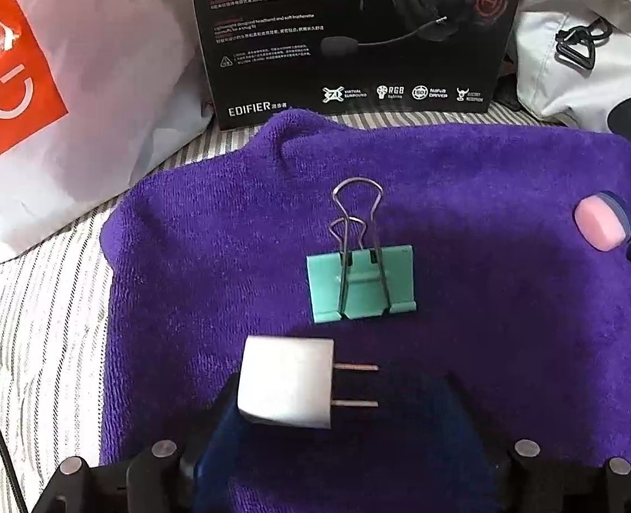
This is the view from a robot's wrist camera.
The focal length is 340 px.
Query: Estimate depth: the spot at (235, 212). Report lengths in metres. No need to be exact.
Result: 0.15 m
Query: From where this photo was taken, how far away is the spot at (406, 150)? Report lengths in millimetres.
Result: 159 mm
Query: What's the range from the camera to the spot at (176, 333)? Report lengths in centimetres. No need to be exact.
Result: 12 cm
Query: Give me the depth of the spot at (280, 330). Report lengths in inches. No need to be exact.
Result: 5 in
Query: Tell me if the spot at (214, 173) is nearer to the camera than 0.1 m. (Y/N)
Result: N
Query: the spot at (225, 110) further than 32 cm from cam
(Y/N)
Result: N
